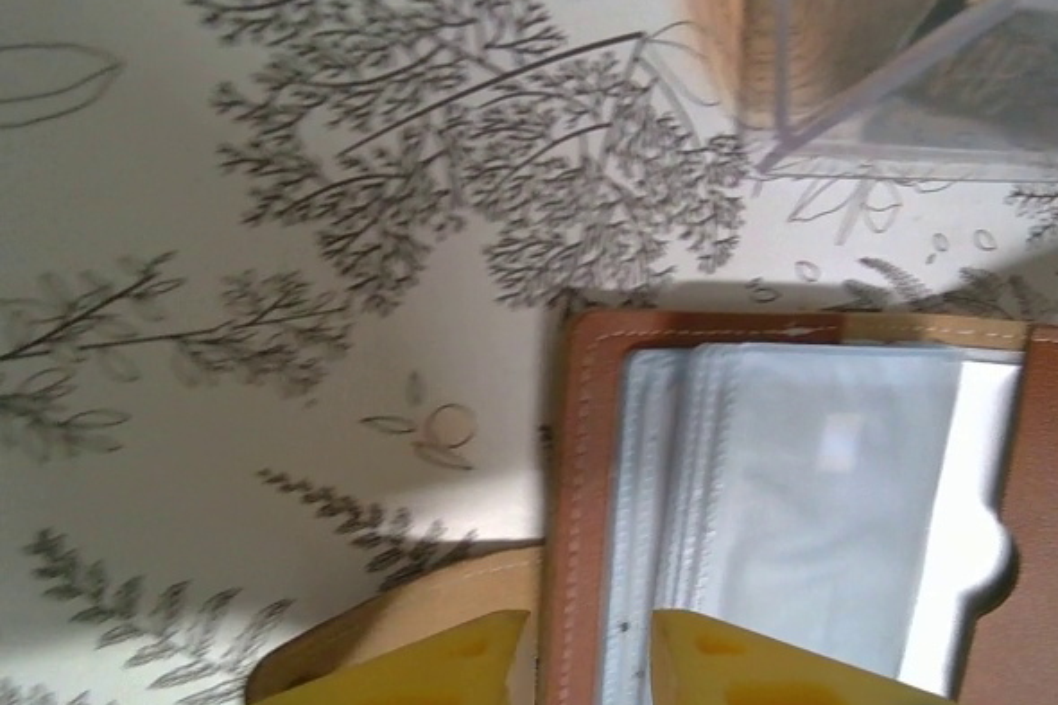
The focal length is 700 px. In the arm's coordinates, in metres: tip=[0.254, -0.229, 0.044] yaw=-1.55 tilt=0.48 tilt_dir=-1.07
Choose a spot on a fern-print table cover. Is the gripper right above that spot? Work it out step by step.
Fern-print table cover: at (316, 194)
Going straight down, the gripper lands at: (518, 548)
Gap right in the picture ≈ -0.027 m
Gap up in the picture ≈ 0.060 m
Picture right, in the arm's axes = (cos(yaw), sin(yaw)) = (cos(-1.55), sin(-1.55)) = (0.021, -1.000)
Picture up, in the arm's axes = (-sin(yaw), cos(yaw)) = (1.000, 0.021)
Move = gap right × picture right + gap up × picture up = -0.027 × (0.021, -1.000) + 0.060 × (1.000, 0.021) = (0.059, 0.028) m
Target = tip + move = (0.254, -0.229) + (0.059, 0.028) = (0.313, -0.201) m
Distance to move = √(0.059² + 0.028²) = 0.065 m
Lined up (within 0.02 m)? 0.065 ≥ 0.02, so no
